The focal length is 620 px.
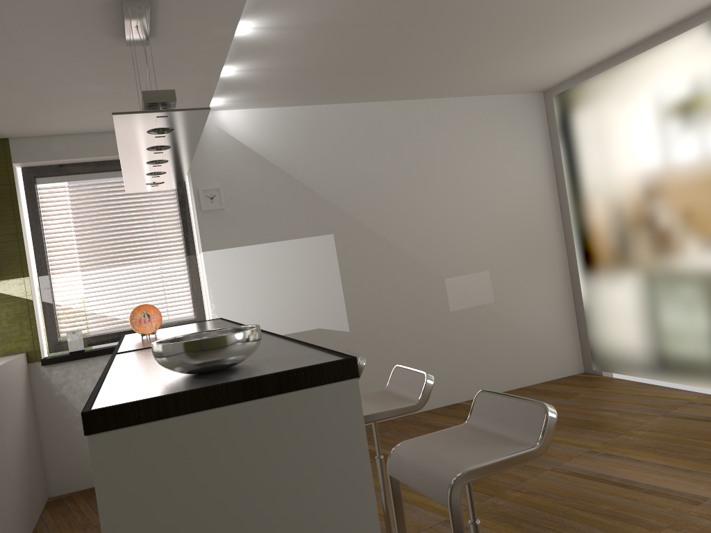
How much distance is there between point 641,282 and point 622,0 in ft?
7.58

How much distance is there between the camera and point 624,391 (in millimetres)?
5085

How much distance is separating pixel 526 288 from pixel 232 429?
4.73 m

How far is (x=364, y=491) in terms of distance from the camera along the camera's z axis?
1.59 m

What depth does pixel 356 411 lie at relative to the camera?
159 centimetres

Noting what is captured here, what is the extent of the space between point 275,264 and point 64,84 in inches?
81.5

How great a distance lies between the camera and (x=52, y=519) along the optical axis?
406 cm

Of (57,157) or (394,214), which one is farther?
(394,214)

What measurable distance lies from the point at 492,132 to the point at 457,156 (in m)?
0.45

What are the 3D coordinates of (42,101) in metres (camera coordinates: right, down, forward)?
(-1.96, -1.03, 3.85)

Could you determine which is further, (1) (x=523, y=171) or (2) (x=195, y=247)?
(1) (x=523, y=171)

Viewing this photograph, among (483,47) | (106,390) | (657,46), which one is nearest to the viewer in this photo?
(106,390)

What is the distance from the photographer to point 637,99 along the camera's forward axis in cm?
489

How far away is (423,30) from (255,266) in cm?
224

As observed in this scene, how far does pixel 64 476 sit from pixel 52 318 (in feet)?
3.89

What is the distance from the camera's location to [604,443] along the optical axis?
13.0 ft

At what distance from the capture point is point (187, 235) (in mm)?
5086

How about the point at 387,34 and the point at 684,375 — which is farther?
the point at 684,375

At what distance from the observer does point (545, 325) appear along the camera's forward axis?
586 centimetres

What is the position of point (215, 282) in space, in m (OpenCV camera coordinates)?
(-1.11, 0.13, 4.88)

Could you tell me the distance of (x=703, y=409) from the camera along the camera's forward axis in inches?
170

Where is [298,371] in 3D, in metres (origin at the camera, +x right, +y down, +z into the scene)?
(-0.14, 0.26, 1.54)

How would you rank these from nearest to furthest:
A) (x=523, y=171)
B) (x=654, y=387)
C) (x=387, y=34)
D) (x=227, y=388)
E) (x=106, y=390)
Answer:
(x=227, y=388) → (x=106, y=390) → (x=387, y=34) → (x=654, y=387) → (x=523, y=171)
